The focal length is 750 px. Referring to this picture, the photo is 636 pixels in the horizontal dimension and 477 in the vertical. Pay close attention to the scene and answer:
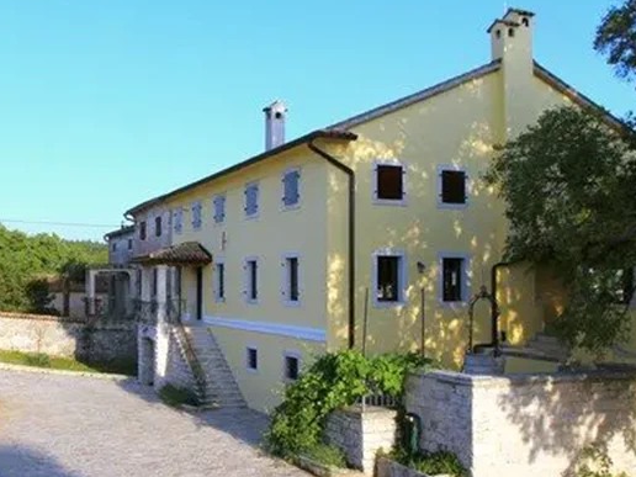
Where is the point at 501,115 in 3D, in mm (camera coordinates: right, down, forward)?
(4456, -3093, 20445)

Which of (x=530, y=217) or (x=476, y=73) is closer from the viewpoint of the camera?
(x=530, y=217)

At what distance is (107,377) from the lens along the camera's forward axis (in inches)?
1049

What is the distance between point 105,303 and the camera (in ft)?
132

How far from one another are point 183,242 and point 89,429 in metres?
10.9

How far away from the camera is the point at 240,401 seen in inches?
859

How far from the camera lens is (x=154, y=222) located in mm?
31254

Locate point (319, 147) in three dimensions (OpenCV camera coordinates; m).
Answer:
(-0.05, -2.13, 18.15)

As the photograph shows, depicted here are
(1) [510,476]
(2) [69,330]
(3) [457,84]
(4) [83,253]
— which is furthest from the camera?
(4) [83,253]

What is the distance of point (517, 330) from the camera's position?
803 inches

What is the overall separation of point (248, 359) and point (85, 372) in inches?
360

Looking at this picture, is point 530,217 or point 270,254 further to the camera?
point 270,254

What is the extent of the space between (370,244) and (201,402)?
6981 mm

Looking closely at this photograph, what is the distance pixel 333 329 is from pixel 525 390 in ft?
20.5

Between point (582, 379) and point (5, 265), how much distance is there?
1449 inches

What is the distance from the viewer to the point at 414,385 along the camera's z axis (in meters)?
13.4

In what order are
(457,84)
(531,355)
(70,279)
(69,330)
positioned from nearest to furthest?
(531,355)
(457,84)
(69,330)
(70,279)

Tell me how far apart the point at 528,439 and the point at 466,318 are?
729 centimetres

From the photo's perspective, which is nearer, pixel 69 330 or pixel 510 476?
pixel 510 476

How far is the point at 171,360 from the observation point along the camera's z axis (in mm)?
24134

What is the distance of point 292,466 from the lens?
14217 millimetres

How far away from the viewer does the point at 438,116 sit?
19684 mm

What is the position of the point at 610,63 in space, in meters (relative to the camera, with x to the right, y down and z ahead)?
(4.46, -2.73, 13.03)
